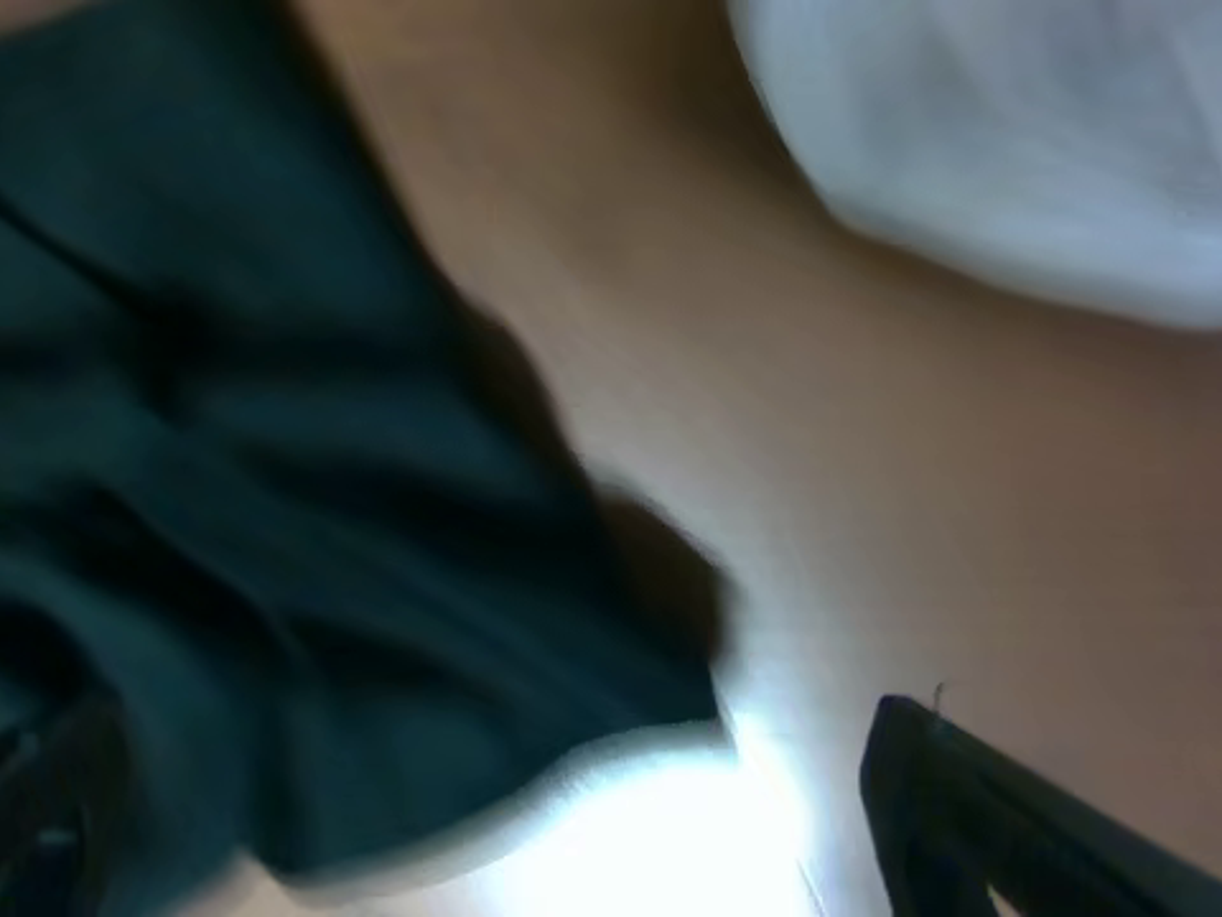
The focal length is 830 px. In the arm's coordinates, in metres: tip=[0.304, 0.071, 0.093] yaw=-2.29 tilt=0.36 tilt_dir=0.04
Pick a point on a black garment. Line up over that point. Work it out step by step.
Black garment: at (138, 469)
Where the gripper would land: (612, 530)
Offset right in the image ≈ -0.125 m
Offset up in the image ≈ 0.010 m
Image right, in the arm's axes = (cos(yaw), sin(yaw)) = (cos(-2.29), sin(-2.29)) = (-0.659, -0.752)
Image up, in the arm's axes = (-sin(yaw), cos(yaw)) = (0.752, -0.659)
Move = offset right × image right + offset up × image up = -0.125 × (-0.659, -0.752) + 0.010 × (0.752, -0.659) = (0.090, 0.087) m
Target = tip + move = (0.304, 0.071) + (0.090, 0.087) = (0.394, 0.158) m
Length of the move = √(0.090² + 0.087²) = 0.125 m
Lined up to begin with (within 0.02 m)? 0.125 ≥ 0.02, so no
